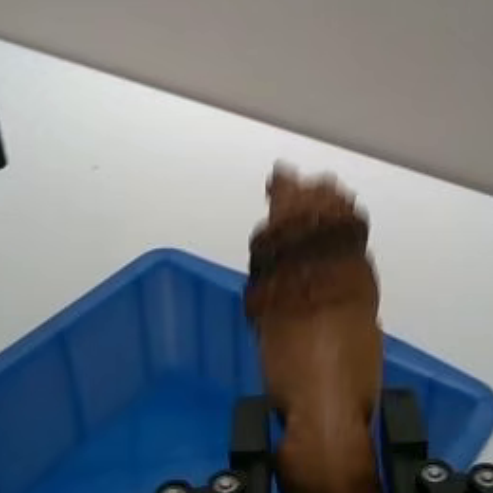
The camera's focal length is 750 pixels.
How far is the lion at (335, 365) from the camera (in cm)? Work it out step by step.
Actual span ≈ 2.7 cm
Edges: (262, 370), (382, 363)
Span in the image = sqrt((382 - 262)^2 + (370 - 363)^2) = 120 px
Depth = focal length * actual span / span in the image = 750 * 2.7 / 120 = 16.9 cm
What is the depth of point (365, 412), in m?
0.16
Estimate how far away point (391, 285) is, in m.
0.46
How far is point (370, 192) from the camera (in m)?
0.54
